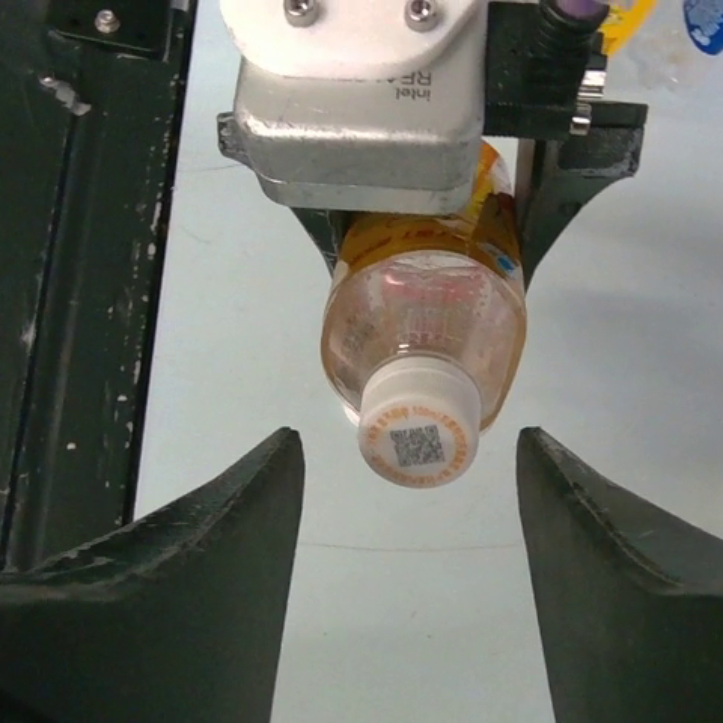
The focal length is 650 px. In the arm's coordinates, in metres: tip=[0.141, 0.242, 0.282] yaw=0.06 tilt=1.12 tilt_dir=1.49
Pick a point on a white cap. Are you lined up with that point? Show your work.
White cap: at (420, 398)
Going straight down, the gripper lands at: (400, 442)
Error right in the image ≈ 0.003 m
Error up in the image ≈ 0.010 m
Image right, in the arm's axes = (cos(yaw), sin(yaw)) = (cos(0.06), sin(0.06)) = (0.998, 0.060)
Image up, in the arm's axes = (-sin(yaw), cos(yaw)) = (-0.060, 0.998)
Move = error right × image right + error up × image up = 0.003 × (0.998, 0.060) + 0.010 × (-0.060, 0.998) = (0.002, 0.010) m
Target = tip + move = (0.141, 0.242) + (0.002, 0.010) = (0.143, 0.252) m
Length of the move = √(0.002² + 0.010²) = 0.010 m
Lined up (within 0.02 m)? 0.010 < 0.02, so yes
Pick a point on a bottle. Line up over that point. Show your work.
Bottle: at (425, 309)
Going straight down, the gripper lands at: (400, 442)
Error right in the image ≈ 0.008 m
Error up in the image ≈ 0.036 m
Image right, in the arm's axes = (cos(yaw), sin(yaw)) = (cos(0.06), sin(0.06)) = (0.998, 0.060)
Image up, in the arm's axes = (-sin(yaw), cos(yaw)) = (-0.060, 0.998)
Move = error right × image right + error up × image up = 0.008 × (0.998, 0.060) + 0.036 × (-0.060, 0.998) = (0.006, 0.036) m
Target = tip + move = (0.141, 0.242) + (0.006, 0.036) = (0.147, 0.278) m
Length of the move = √(0.006² + 0.036²) = 0.036 m
Lined up already (within 0.02 m)? 0.036 ≥ 0.02, so no
